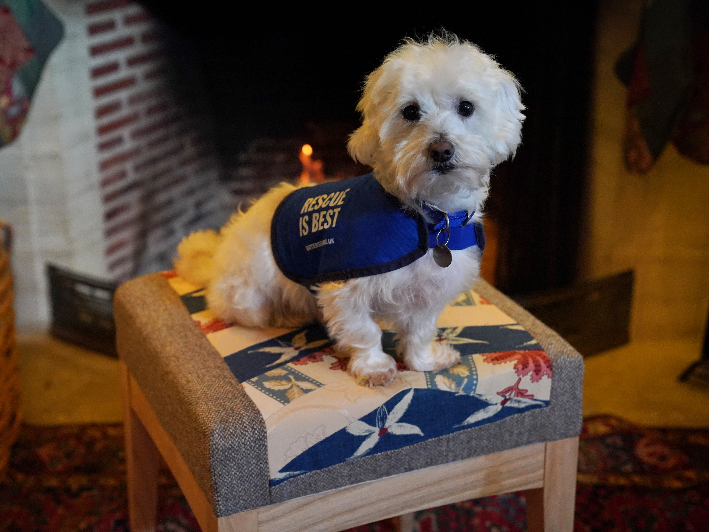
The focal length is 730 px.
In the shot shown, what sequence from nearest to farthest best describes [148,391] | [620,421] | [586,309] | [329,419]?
[329,419]
[148,391]
[620,421]
[586,309]

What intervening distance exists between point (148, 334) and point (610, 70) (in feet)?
4.51

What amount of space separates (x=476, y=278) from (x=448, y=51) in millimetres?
318

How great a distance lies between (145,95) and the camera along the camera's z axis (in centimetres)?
211

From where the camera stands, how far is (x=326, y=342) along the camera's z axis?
1.04m

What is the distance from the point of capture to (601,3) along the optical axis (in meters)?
1.80

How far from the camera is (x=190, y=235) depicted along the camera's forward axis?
128cm

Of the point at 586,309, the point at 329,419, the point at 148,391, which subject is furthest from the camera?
the point at 586,309

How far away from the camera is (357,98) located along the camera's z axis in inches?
81.3

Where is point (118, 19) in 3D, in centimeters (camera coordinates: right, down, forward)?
(-64, -66, 197)

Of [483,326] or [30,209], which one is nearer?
[483,326]

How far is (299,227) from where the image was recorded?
1.01 meters

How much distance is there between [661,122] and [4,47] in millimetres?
1557

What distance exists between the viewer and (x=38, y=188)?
75.6 inches

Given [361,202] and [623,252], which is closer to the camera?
[361,202]

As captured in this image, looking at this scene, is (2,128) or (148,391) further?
(2,128)

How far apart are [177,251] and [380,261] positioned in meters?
1.25

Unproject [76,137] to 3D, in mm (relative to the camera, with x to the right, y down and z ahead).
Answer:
(-730, -336, 1918)

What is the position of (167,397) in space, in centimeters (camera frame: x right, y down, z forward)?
(-24, 17, 95)

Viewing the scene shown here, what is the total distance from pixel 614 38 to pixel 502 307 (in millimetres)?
1039

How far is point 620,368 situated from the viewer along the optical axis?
6.23 ft

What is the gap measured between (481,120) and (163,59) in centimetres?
149

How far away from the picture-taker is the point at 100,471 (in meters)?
1.50
